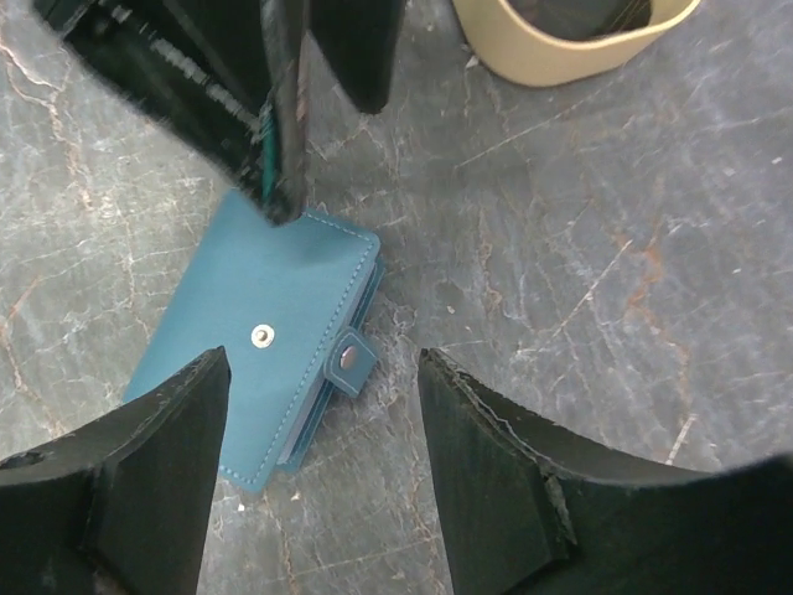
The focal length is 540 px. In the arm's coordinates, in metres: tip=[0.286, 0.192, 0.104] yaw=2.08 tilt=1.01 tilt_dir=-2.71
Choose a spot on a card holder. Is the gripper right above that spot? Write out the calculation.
Card holder: at (274, 294)
Where the gripper would land: (307, 360)
Offset right in the image ~ -0.012 m
Offset up in the image ~ 0.025 m
Image right, in the arm's axes = (cos(yaw), sin(yaw)) = (cos(2.08), sin(2.08)) = (-0.487, 0.873)
Image up, in the arm's axes = (-sin(yaw), cos(yaw)) = (-0.873, -0.487)
Move = offset right * image right + offset up * image up = -0.012 * (-0.487, 0.873) + 0.025 * (-0.873, -0.487) = (-0.016, -0.023) m
Goal = tip + move = (0.286, 0.192) + (-0.016, -0.023) = (0.270, 0.169) m
Distance to move = sqrt((-0.016)**2 + (-0.023)**2) = 0.028 m
Lined up (within 0.02 m)? 0.028 >= 0.02, so no
